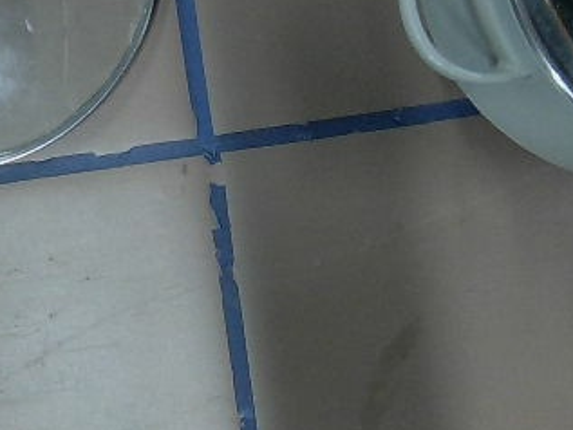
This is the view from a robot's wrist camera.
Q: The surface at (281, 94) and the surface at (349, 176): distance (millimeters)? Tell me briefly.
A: Around 58 millimetres.
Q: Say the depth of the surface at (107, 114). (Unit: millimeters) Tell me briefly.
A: Looks like 449 millimetres.
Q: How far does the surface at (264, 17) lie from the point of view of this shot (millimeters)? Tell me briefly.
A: Approximately 449 millimetres.
